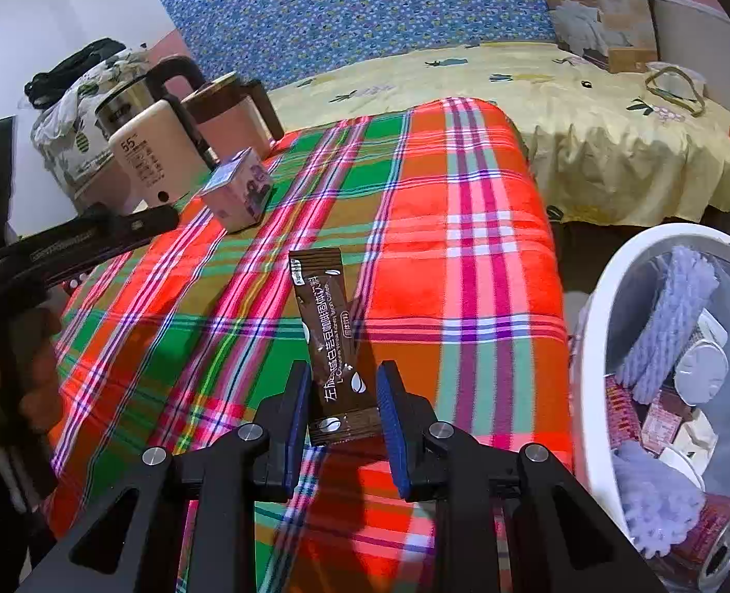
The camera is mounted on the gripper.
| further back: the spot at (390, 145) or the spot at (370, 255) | the spot at (390, 145) |
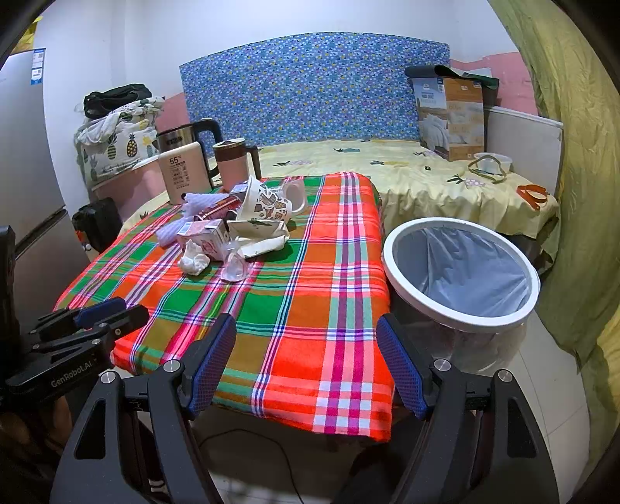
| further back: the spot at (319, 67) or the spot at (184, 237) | the spot at (319, 67) |
